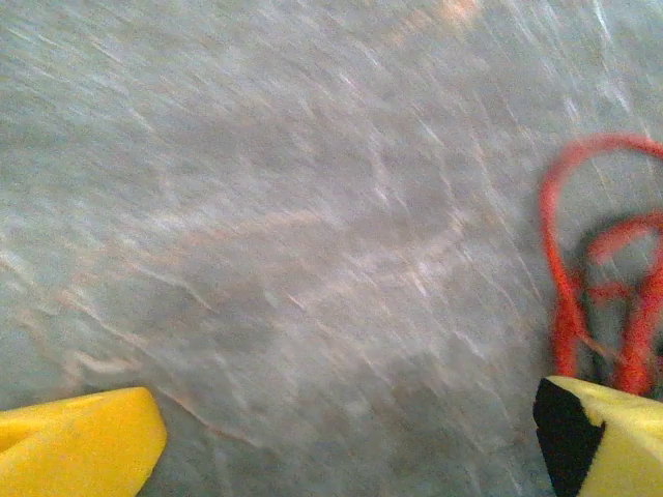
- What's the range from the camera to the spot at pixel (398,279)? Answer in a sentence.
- The distance between the lens and the spot at pixel (398,279) is 11.2 cm.
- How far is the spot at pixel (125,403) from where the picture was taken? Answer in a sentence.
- The estimated depth of the spot at pixel (125,403) from the camera is 8.3 cm.
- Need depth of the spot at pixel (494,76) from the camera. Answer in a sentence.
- The range from the camera to the spot at pixel (494,76) is 13.1 cm.
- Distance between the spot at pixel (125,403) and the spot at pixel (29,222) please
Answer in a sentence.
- distance from the spot at pixel (125,403) to the spot at pixel (29,222) is roughly 4.6 cm
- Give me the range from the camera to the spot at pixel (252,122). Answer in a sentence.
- From the lens, the spot at pixel (252,122) is about 10.8 cm away.
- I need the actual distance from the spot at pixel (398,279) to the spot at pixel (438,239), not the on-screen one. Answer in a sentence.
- A string stretched from the spot at pixel (398,279) to the spot at pixel (438,239) would measure 1.7 cm.
